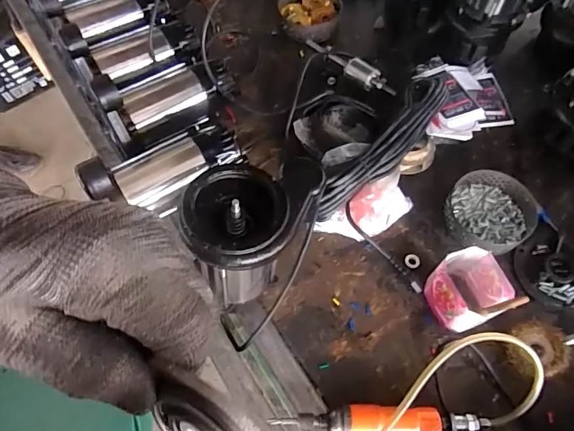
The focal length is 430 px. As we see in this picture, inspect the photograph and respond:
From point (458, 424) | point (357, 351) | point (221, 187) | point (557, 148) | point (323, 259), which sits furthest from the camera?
point (557, 148)

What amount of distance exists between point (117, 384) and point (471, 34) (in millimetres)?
868

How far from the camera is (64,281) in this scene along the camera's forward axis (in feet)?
0.521

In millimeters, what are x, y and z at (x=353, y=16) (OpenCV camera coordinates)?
(147, -444, 953)

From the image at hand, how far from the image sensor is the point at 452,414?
1.820ft

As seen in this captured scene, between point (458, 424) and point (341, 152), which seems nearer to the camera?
point (458, 424)

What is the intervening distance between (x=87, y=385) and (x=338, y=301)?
508 mm

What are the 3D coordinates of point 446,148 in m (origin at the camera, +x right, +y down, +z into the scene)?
(0.291, -0.122, 0.780)

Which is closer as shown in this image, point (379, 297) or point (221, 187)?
point (221, 187)

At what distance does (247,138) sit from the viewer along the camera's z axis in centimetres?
79.5

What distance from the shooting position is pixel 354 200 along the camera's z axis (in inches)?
25.54

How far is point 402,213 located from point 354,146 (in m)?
0.134

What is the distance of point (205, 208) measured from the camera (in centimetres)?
47.1

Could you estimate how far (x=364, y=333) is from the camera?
2.044ft

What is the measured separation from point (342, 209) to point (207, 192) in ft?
0.839

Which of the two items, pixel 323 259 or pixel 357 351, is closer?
pixel 357 351

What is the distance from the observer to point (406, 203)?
0.707 meters

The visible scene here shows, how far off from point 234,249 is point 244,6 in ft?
2.436

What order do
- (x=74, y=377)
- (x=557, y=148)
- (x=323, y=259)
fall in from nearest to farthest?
(x=74, y=377) < (x=323, y=259) < (x=557, y=148)

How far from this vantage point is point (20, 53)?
1.610m

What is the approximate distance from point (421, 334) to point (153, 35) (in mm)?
685

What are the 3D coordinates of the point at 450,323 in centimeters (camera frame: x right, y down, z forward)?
(22.9, 15.1, 59.8)

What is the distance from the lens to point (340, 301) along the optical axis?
2.111ft
